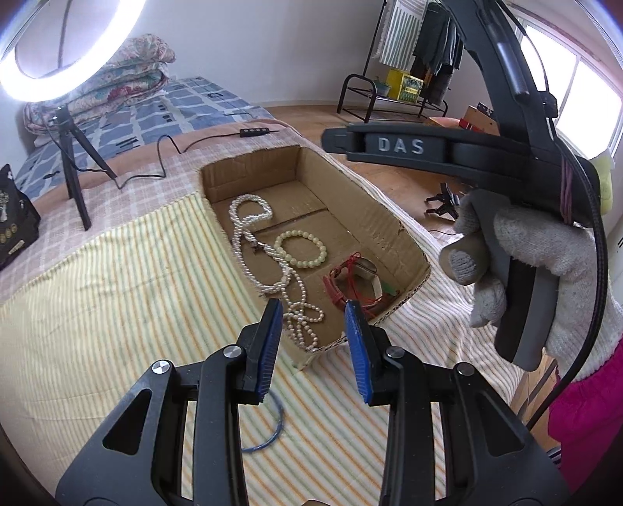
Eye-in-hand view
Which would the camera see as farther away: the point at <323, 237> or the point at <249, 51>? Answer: the point at <249, 51>
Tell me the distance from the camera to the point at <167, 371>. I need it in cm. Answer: roughly 6.0 centimetres
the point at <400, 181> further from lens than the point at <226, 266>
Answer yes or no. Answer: yes
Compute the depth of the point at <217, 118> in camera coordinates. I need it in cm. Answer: roughly 56.1 centimetres
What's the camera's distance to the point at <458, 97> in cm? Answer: roughly 202.9 centimetres
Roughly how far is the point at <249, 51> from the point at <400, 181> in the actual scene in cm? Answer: roughly 128.1 centimetres
